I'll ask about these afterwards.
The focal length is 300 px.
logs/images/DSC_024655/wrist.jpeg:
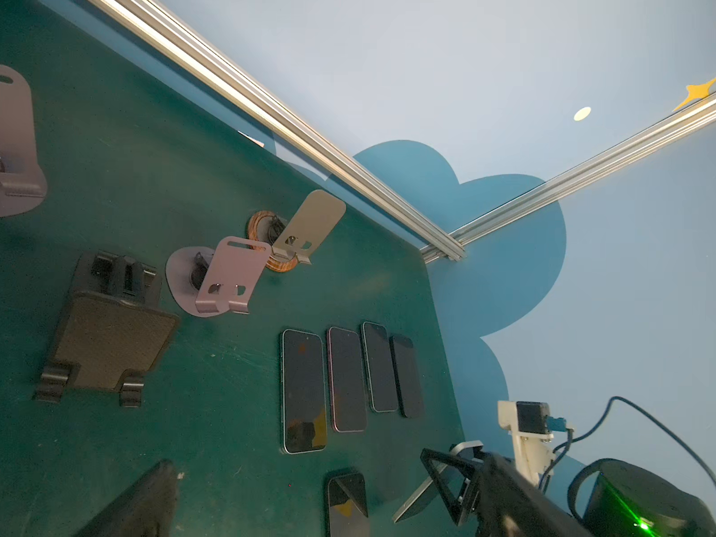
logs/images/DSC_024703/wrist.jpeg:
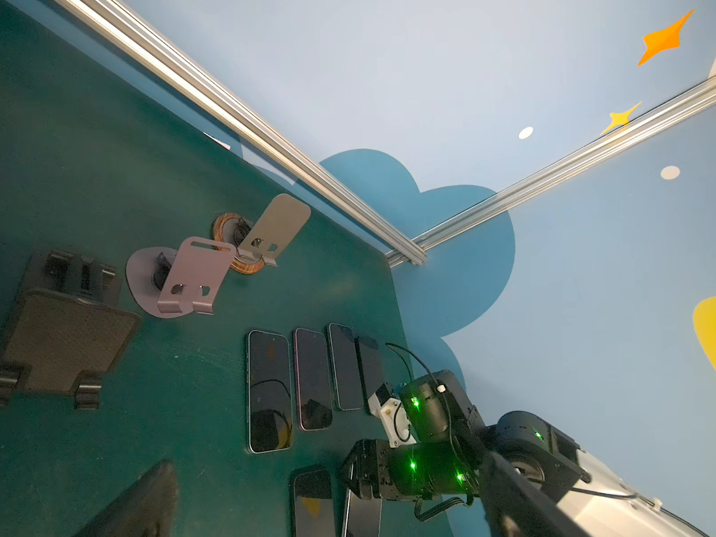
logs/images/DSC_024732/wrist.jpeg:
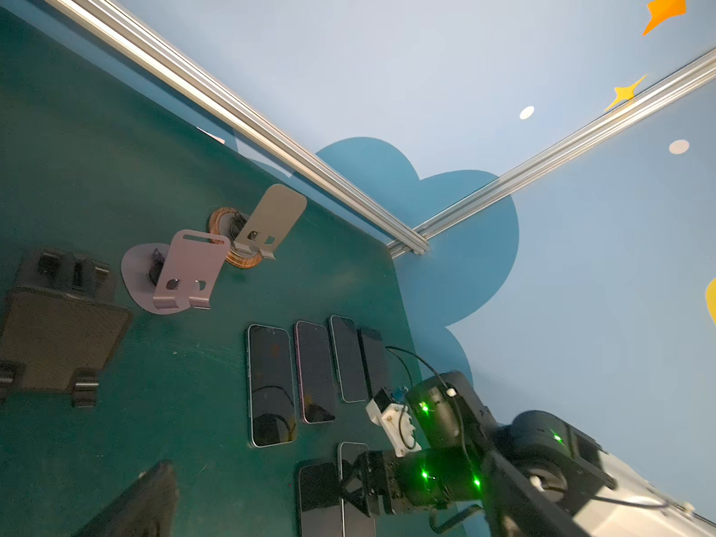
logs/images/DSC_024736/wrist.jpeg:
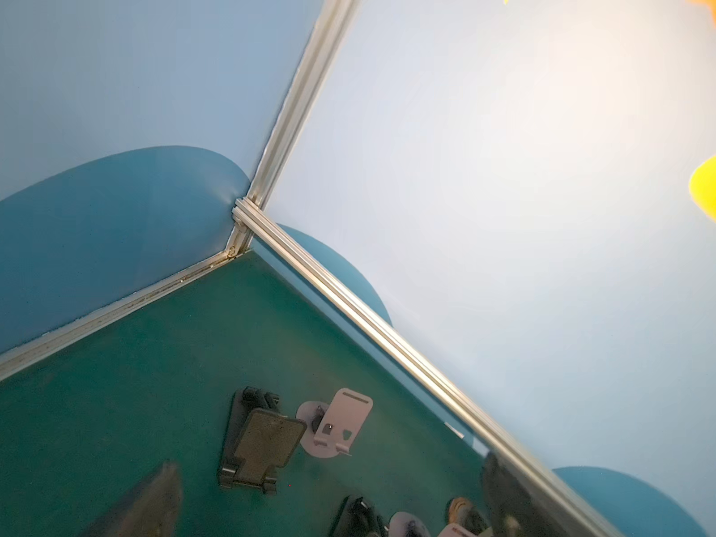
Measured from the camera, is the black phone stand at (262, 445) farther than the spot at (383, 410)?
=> No.
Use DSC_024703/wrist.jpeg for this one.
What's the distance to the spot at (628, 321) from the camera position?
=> 620 mm.
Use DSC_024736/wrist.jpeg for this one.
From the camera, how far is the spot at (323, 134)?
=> 528 mm.
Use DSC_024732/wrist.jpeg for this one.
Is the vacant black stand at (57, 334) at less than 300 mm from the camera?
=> Yes.
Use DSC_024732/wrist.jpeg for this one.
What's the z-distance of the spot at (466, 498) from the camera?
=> 303 mm.
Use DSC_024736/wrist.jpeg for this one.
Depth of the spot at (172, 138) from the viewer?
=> 349 mm.
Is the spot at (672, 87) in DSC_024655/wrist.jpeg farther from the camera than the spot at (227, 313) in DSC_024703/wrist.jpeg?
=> Yes.
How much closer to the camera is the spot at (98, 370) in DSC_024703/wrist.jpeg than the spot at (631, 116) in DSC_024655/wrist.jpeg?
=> 415 mm.
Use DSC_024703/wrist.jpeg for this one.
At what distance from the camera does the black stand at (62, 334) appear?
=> 182 mm.
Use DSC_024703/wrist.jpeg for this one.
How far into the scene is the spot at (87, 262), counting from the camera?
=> 245 mm.
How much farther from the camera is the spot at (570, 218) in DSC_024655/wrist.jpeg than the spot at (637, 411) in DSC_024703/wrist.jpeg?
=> 144 mm.
